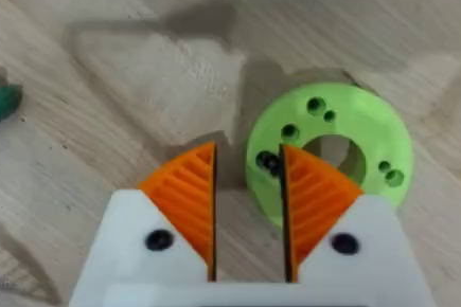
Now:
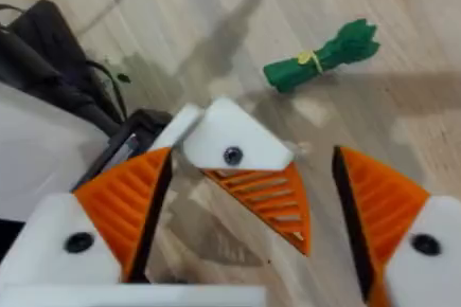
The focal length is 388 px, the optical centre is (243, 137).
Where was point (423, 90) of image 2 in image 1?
[112, 130]
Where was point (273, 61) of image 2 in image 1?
out of view
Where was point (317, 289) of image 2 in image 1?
out of view
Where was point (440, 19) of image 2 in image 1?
[86, 21]
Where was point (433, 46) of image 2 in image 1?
[96, 62]
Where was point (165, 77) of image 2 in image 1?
out of view
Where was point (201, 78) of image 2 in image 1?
out of view
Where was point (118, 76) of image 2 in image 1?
out of view
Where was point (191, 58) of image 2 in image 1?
out of view
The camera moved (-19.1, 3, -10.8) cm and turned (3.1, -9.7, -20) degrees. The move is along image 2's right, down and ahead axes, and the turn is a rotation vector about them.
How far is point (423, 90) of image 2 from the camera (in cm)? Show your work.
Match in image 1: (112, 130)
Lens distortion: small
With the camera's turn undone = (112, 130) rotated by (-3.1, 9.7, 20) degrees = (187, 119)
Shift in x = 187 - 423 = -236 px
Pixels from centre = 187 - 243 = -56 px
Depth = (focal length · move right - pixels from centre · move ahead) / shift = (388 · (-19.1) - (-56) · (-10.8)) / (-236) = (-7410.8 - 604.8) / (-236) = -8015.6 / (-236) = 34.0 cm
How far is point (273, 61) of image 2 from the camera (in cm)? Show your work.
Match in image 1: out of view, so can't triangulate
Depth by eye ≈ 36.5 cm
